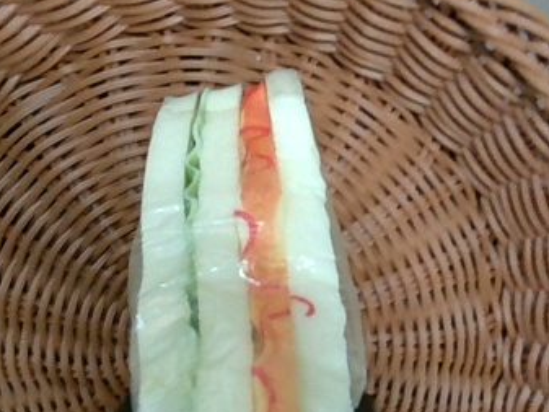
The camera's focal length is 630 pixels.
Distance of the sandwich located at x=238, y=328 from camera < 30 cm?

Yes.

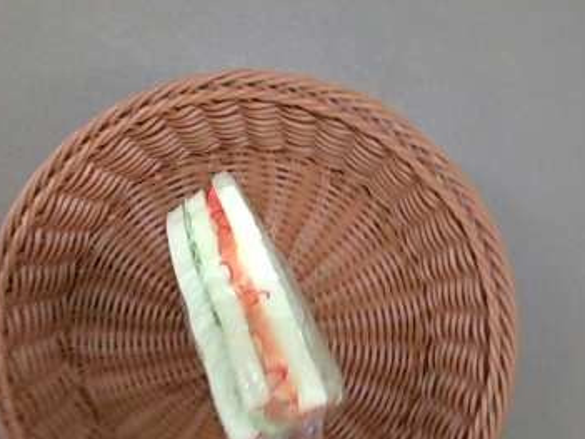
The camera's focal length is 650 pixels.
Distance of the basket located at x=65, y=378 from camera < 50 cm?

Yes.

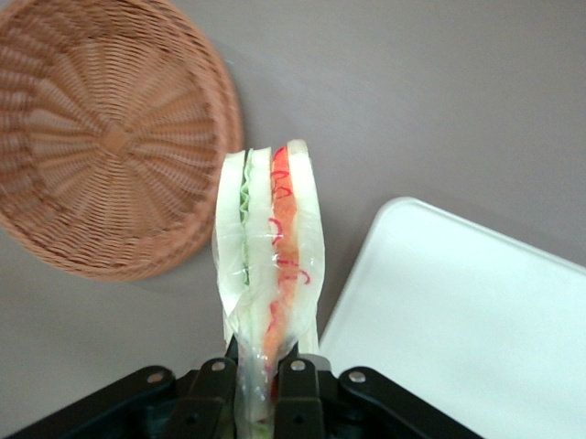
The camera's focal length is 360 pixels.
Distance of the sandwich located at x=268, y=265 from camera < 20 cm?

Yes.

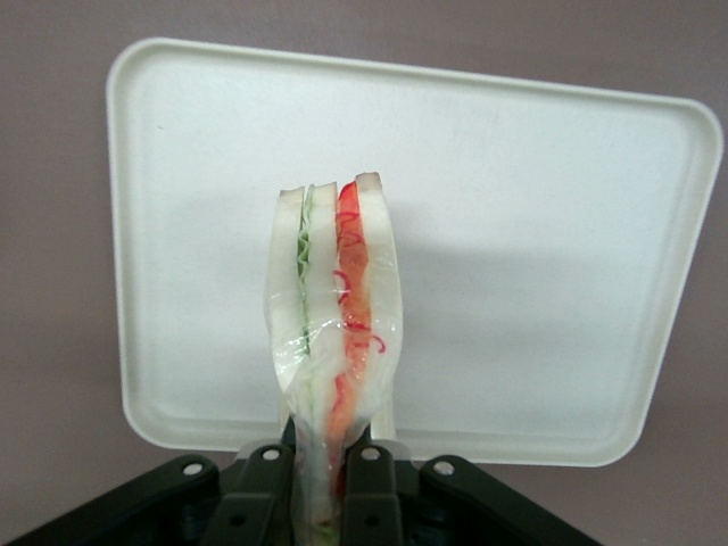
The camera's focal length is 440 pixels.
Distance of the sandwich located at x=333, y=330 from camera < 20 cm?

Yes.

